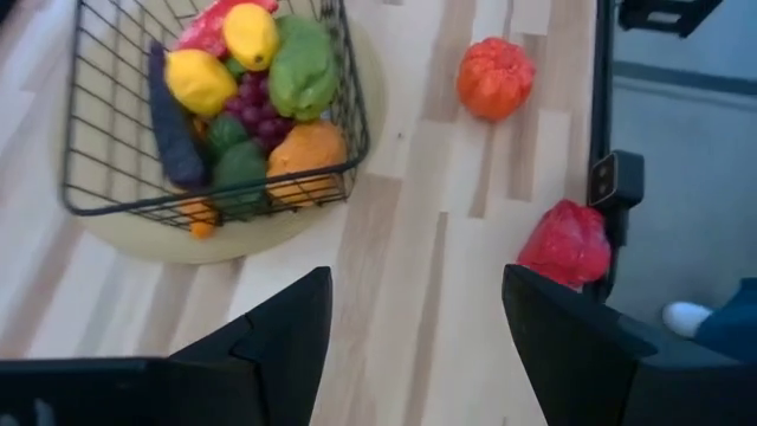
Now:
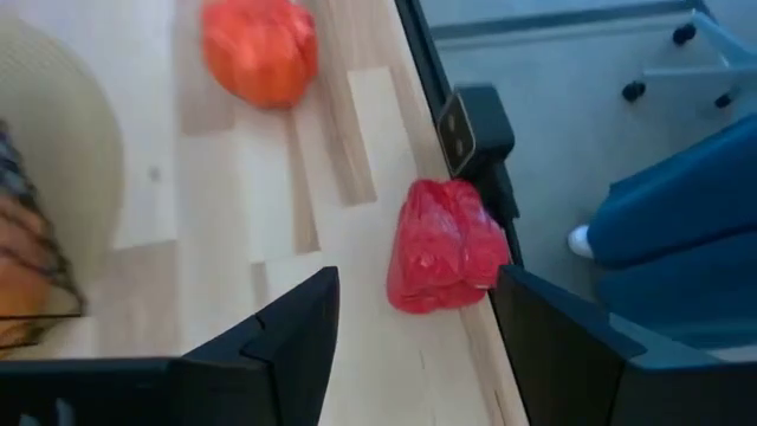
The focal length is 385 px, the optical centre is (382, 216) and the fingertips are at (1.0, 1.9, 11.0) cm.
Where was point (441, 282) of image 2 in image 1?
[561, 262]
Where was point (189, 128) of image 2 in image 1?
[428, 115]
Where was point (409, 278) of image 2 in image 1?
[542, 253]
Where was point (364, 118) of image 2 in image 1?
[541, 145]
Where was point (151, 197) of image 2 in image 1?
[395, 149]
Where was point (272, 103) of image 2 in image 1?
[484, 117]
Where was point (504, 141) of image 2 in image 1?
[635, 196]
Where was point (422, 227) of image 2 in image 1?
[560, 227]
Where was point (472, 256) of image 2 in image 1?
[585, 256]
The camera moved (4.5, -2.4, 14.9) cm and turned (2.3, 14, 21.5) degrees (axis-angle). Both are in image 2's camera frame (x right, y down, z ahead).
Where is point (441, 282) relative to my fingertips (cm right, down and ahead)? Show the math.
Match in image 1: (561, 262)
Lens distortion: small
With the camera's turn undone = (561, 262) rotated by (-2.3, -14, -21.5) degrees = (465, 226)
Parallax in y = 226 - 282 = -56 px
Pixels from centre = 226 - 216 = 10 px
Depth = (focal length * move down - pixels from centre * move ahead) / parallax = (385 * (-2.4) - 10 * 14.9) / (-56) = (-924 - 149) / (-56) = -1073 / (-56) = 19.2 cm
Right of the camera = (x - centre x) * depth / focal length = (441 - 382) * 19.2 / 385 = 2.9 cm
Down from the camera = (y - centre y) * depth / focal length = (282 - 216) * 19.2 / 385 = 3.3 cm
From the fingertips = (right, down, depth) - fingertips = (2.9, 3.3, 19.2) - (1.0, 1.9, 11.0) = (1.9, 1.4, 8.2) cm
Between the fingers? no
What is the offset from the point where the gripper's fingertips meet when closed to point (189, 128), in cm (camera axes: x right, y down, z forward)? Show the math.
Match in image 1: (428, 115)
Lens distortion: small
With the camera's turn undone = (428, 115) rotated by (-2.3, -14, -21.5) degrees = (298, 138)
Parallax in x = 298 - 189 = 109 px
Pixels from centre = 298 - 382 = -84 px
Depth = (focal length * move right - pixels from centre * move ahead) / parallax = (385 * 4.5 - (-84) * 14.9) / 109 = (1732.5 - (-1251.6)) / 109 = 2984.1 / 109 = 27.4 cm
Right of the camera = (x - centre x) * depth / focal length = (189 - 382) * 27.4 / 385 = -13.7 cm
Down from the camera = (y - centre y) * depth / focal length = (128 - 216) * 27.4 / 385 = -6.3 cm
From the fingertips = (right, down, depth) - fingertips = (-13.7, -6.3, 27.4) - (1.0, 1.9, 11.0) = (-14.7, -8.2, 16.4) cm
Between the fingers? no
